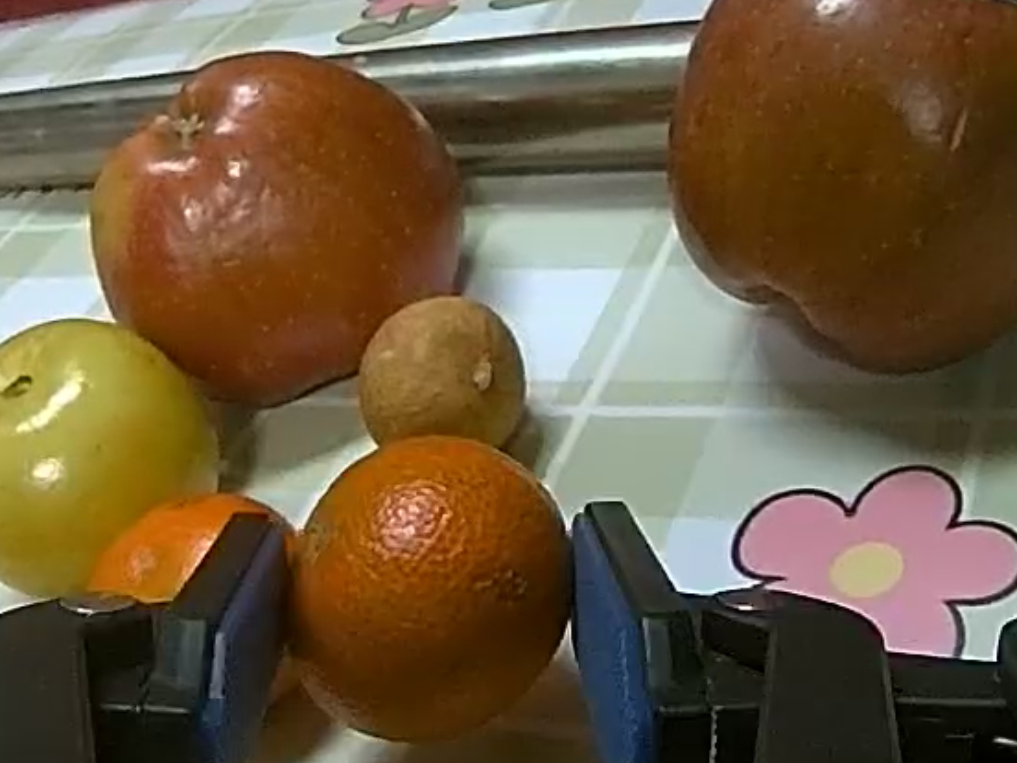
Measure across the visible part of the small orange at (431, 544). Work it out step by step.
True size ≈ 3.2 cm
Edges: (431, 437), (431, 743)
Apparent size = 743 − 437 = 306 px
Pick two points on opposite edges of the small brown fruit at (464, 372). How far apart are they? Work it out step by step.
True size ≈ 2.7 cm
Edges: (360, 369), (526, 374)
Apparent size = √((526 − 360)² + (374 − 369)²) = 166 px
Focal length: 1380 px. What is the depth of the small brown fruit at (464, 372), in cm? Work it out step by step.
Depth = focal length × true size ÷ apparent size = 1380 × 2.7 ÷ 166 = 22.4 cm
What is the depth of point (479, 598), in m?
0.130
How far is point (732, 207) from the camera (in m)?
0.204
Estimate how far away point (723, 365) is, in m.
0.232
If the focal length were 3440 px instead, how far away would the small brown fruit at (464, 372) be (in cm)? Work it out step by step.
Depth = focal length × true size ÷ apparent size = 3440 × 2.7 ÷ 166 = 56.0 cm
